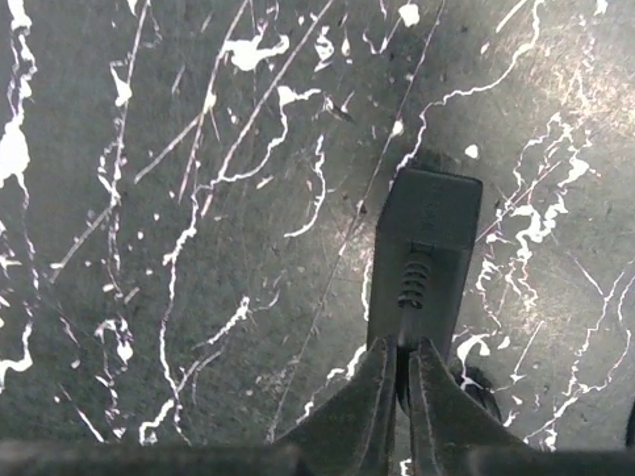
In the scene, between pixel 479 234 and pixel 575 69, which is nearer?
pixel 575 69

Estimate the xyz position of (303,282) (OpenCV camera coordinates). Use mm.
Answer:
(-5, 17, 222)

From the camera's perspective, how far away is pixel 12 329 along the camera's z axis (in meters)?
0.26

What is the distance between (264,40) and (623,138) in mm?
125

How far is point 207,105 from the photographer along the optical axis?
209 millimetres

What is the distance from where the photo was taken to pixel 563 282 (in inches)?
7.88

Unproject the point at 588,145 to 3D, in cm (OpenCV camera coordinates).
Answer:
(9.2, -3.2, 18.4)

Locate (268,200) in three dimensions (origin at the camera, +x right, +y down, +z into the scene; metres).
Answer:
(-0.017, -0.013, 0.215)

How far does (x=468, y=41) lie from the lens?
0.18 metres

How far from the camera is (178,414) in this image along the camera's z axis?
25.4cm

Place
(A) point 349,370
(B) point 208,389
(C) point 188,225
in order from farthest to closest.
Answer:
(B) point 208,389
(C) point 188,225
(A) point 349,370

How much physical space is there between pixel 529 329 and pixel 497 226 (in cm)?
4.3

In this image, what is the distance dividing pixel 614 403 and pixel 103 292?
8.26 inches

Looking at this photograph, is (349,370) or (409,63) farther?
(409,63)

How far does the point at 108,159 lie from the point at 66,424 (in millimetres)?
124

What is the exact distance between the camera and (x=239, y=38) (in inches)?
7.86

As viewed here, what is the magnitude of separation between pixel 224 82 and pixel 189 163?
0.03 m

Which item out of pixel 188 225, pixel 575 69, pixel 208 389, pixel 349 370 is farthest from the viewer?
pixel 208 389

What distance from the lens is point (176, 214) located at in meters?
0.22

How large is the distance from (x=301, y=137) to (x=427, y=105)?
45 mm

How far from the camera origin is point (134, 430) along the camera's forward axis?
0.26 metres

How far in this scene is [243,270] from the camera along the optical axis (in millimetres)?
226

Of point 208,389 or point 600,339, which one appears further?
point 208,389
